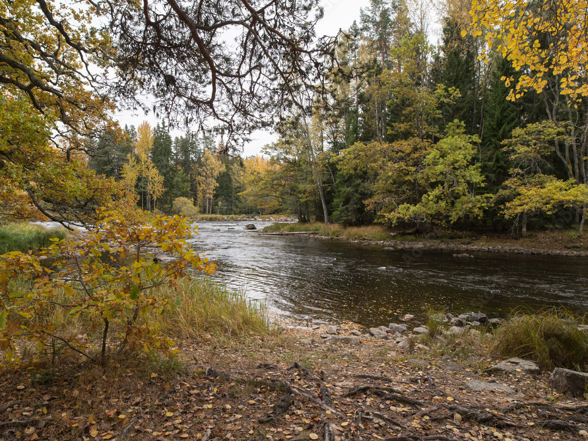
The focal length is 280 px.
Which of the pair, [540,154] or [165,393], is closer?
[165,393]

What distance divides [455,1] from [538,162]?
37.1 feet

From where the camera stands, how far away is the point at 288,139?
4.81m

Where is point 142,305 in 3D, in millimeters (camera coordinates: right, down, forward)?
(-1213, 681, 2216)

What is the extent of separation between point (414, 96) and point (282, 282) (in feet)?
50.5

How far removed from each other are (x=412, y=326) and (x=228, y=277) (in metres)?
6.20

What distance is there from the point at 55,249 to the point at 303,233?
24.3m

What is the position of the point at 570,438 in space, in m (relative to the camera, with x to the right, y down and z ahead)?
(1.92, 1.51, 2.06)

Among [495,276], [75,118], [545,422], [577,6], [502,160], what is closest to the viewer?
[545,422]

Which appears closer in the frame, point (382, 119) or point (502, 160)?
point (502, 160)

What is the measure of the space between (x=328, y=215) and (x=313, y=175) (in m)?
4.26

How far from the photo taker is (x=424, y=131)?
19.3 meters

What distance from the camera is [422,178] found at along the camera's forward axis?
58.4 feet

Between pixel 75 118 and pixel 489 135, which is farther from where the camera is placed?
pixel 489 135

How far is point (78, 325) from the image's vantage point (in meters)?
3.73

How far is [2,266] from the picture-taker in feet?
5.79

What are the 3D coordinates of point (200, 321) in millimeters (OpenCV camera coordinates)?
(-1496, 1609, 4456)

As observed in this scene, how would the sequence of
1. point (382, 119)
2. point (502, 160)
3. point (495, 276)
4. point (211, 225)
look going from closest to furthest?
1. point (495, 276)
2. point (502, 160)
3. point (382, 119)
4. point (211, 225)

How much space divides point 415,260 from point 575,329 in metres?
10.2

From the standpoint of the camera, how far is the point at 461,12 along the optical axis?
17582 mm

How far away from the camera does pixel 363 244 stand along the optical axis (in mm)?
19182

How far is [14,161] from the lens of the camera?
12.8ft

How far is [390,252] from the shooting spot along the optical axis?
16.0 m
